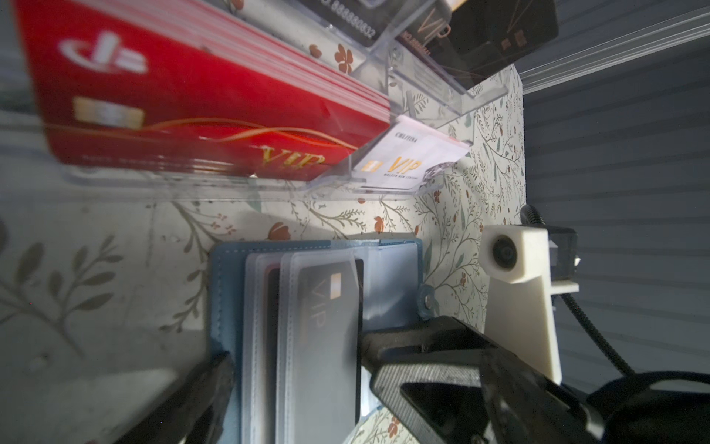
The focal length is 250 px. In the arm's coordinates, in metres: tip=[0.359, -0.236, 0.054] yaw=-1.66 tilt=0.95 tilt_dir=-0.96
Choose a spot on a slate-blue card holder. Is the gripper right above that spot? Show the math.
Slate-blue card holder: pixel (226, 307)
Spot straight below the gripper: (315, 350)
Offset right in the image ~ -0.032 m
Offset up in the image ~ 0.020 m
Image right, in the arm's axes = (cos(yaw), sin(yaw)) = (cos(-1.66), sin(-1.66)) = (-0.089, -0.996)
Image up, in the arm's axes = (-sin(yaw), cos(yaw)) = (0.996, -0.089)
Move = offset right * image right + offset up * image up = -0.032 * (-0.089, -0.996) + 0.020 * (0.996, -0.089) = (0.023, 0.030) m
New position = tip + move = (0.359, -0.236) + (0.023, 0.030) = (0.382, -0.206) m
Distance to move = sqrt(0.023**2 + 0.030**2) = 0.038 m
Lined up (within 0.02 m)? 0.038 >= 0.02, so no
